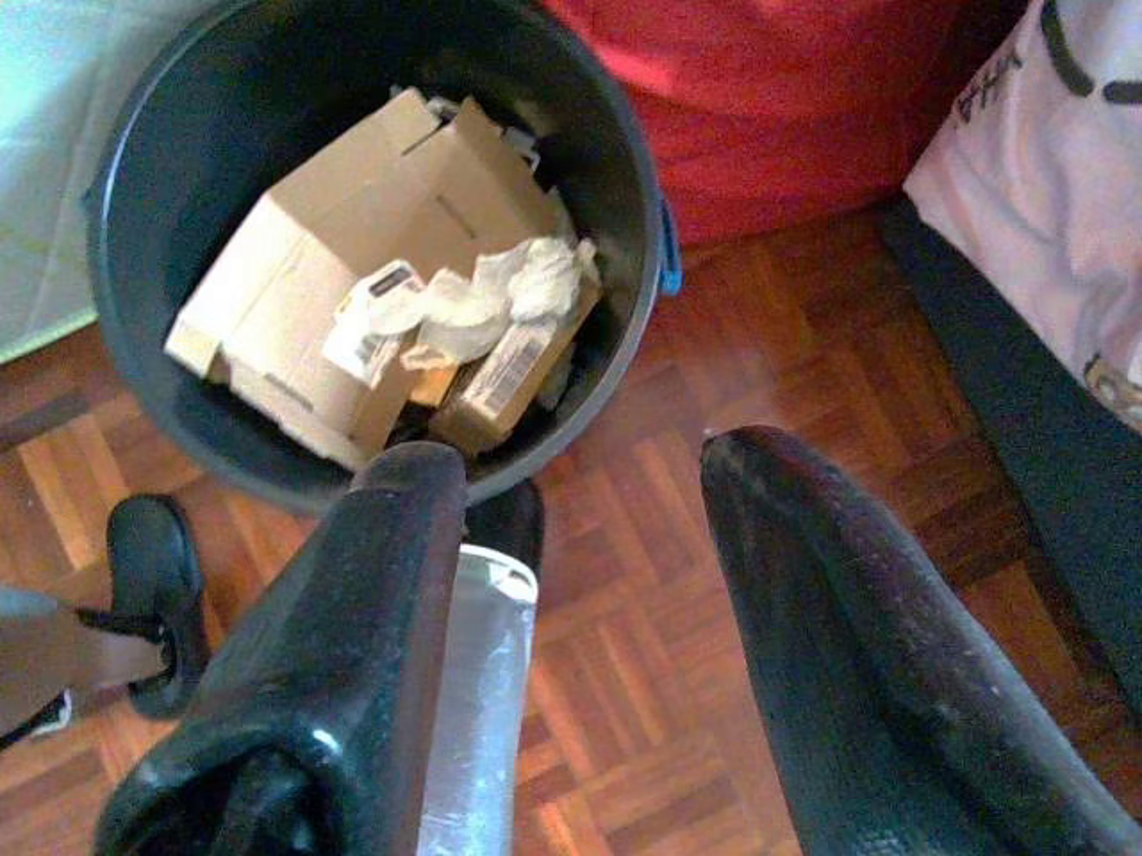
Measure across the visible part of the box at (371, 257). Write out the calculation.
Actual size ~ 22.6 cm
Edges: (255, 406), (483, 115)
Size in the image = sqrt((483 - 255)**2 + (406 - 115)**2) = 370 px
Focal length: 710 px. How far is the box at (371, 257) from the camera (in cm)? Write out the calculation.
Depth = focal length * actual size / size in the image = 710 * 22.6 / 370 = 43.4 cm
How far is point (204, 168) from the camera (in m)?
0.412
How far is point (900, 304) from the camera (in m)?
0.633
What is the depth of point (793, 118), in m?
0.485
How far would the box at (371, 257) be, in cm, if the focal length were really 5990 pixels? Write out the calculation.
Depth = focal length * actual size / size in the image = 5990 * 22.6 / 370 = 365.9 cm
